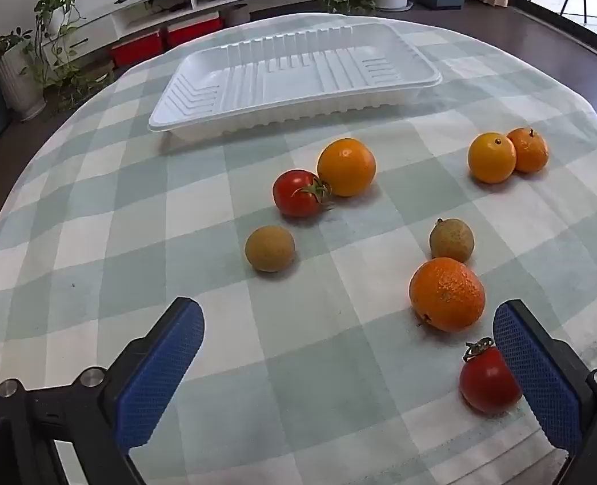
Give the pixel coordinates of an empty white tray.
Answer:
<296, 79>
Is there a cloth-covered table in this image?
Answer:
yes
